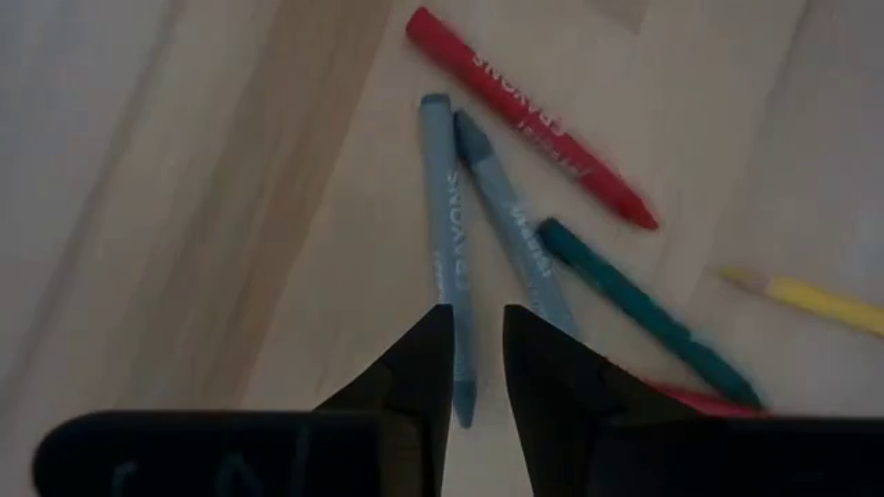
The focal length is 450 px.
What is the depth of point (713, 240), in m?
0.131
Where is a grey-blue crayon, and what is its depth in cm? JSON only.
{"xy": [437, 119], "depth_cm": 11.5}
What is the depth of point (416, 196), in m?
0.117
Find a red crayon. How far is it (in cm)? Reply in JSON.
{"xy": [431, 35], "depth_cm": 11.3}
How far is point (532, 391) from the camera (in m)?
0.083
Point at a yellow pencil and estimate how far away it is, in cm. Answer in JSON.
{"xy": [788, 290], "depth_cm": 13.3}
